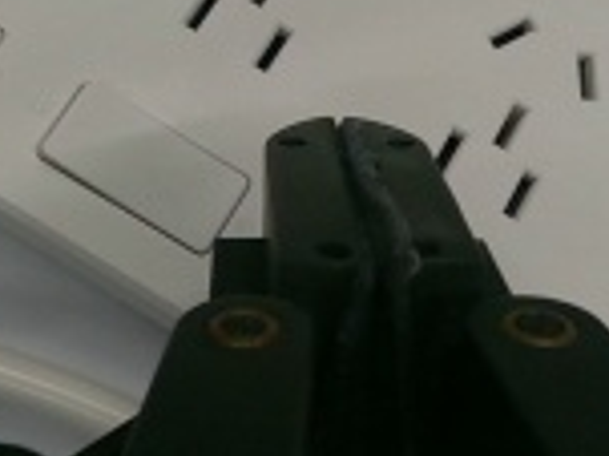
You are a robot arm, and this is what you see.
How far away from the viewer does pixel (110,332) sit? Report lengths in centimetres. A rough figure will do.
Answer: Estimated at 15 cm.
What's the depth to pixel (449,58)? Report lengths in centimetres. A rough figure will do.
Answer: 14 cm from the camera.
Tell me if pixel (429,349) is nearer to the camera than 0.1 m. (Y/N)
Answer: Y
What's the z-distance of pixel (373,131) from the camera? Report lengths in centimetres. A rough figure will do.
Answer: About 10 cm from the camera.
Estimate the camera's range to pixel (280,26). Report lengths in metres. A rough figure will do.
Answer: Estimated at 0.13 m.
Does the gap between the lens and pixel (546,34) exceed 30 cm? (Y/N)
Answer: N
